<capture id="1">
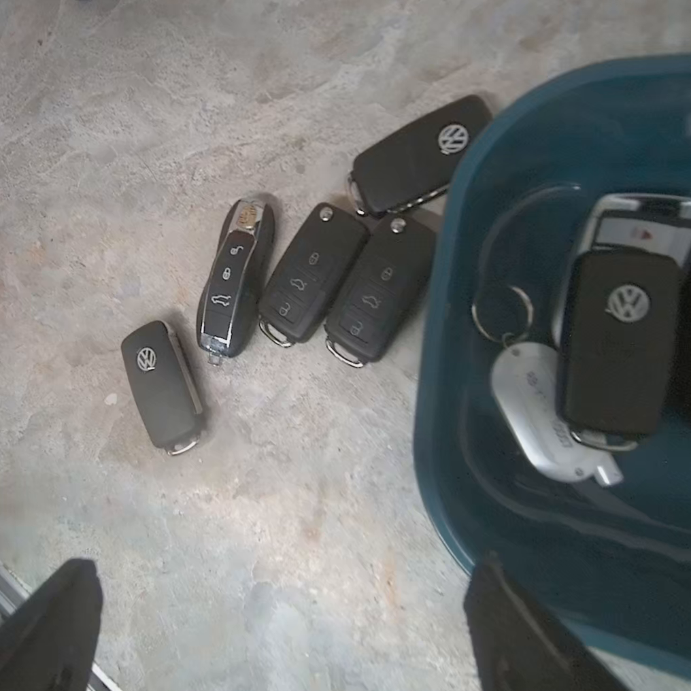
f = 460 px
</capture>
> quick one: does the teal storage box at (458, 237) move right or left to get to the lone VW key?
Left
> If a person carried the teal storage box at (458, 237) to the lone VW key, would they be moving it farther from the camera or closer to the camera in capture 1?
Farther
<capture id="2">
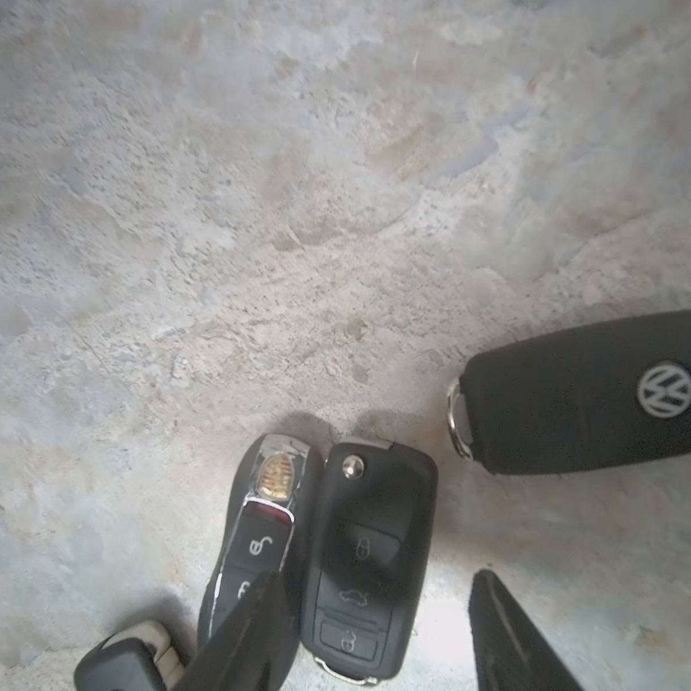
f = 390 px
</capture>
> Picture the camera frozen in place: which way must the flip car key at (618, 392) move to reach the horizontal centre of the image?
Left
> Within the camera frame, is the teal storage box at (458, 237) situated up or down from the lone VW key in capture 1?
Up
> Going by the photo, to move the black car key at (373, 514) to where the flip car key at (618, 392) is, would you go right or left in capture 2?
Right
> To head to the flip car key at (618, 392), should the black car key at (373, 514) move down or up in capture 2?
Up
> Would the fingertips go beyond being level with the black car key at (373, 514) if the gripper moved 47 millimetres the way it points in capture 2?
Yes
